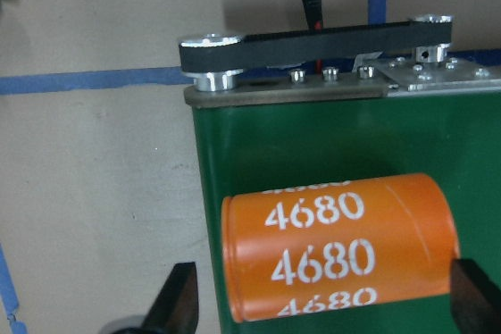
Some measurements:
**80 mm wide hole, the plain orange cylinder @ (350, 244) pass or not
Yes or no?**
yes

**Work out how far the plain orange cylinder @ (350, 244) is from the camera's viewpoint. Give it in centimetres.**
It's about 14.1 cm away.

